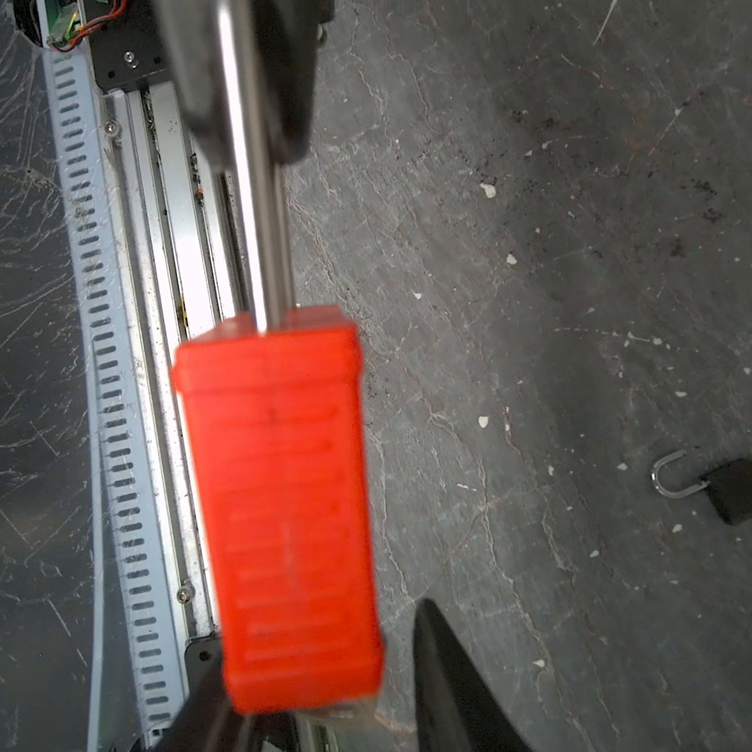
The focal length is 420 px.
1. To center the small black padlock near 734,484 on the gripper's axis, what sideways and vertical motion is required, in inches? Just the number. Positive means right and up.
(+10.2, -3.7)
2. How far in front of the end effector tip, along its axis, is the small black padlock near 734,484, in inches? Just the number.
6.0
